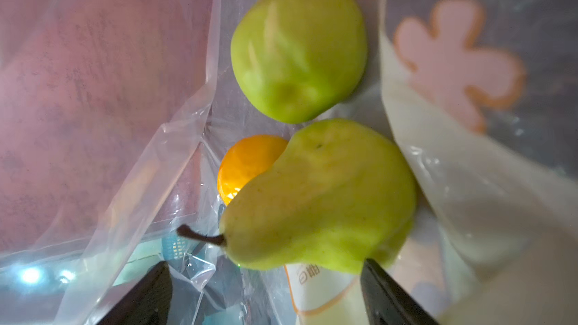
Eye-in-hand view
how far is the green pear at column 323, row 198 off the gripper centerline, left or right?
Options: 2.6 cm to the right | 2.6 cm to the left
2.6 cm to the right
Quick one: fingertip distance to the orange at column 247, row 162?
Options: 4.8 cm | 2.8 cm | 8.5 cm
8.5 cm
My camera shows the green pear at column 323, row 198; should I move up or down in this frame to point straight at it?
Options: down | up
up
